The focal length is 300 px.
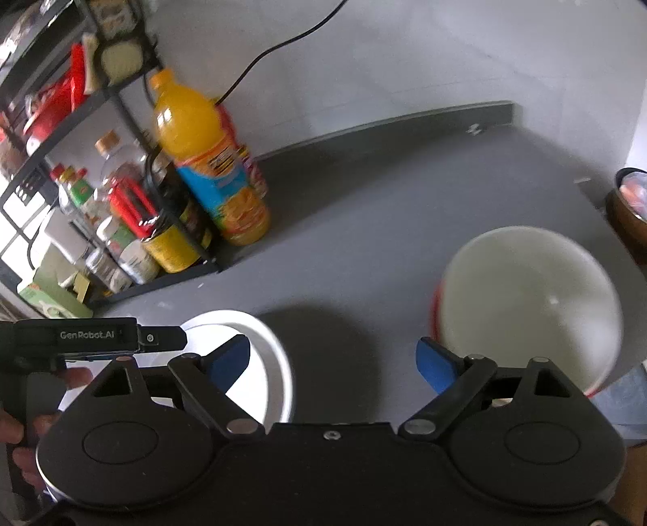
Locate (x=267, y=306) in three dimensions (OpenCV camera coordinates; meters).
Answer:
(-0.086, 0.054, 0.385)

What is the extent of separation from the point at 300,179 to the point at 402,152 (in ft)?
0.645

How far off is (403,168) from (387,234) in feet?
0.509

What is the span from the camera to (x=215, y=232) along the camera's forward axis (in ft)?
1.581

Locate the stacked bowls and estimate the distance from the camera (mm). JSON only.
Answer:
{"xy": [530, 308], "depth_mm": 255}

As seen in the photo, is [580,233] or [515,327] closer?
[515,327]

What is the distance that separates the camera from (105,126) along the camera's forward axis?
0.404 meters

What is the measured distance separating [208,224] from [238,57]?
11.29 inches

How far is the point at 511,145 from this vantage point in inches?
18.22

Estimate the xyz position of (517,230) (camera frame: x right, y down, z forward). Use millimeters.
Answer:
(163, -30, 227)

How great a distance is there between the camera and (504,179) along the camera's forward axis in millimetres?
416

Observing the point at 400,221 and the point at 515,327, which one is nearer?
the point at 515,327

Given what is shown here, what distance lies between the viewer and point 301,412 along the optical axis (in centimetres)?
28.8

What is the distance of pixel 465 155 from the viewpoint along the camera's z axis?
471 mm

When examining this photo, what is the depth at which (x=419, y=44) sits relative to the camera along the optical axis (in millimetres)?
397

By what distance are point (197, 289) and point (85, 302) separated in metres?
0.351

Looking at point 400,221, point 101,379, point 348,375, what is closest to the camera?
point 101,379

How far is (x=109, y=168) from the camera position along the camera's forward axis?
1.027 ft
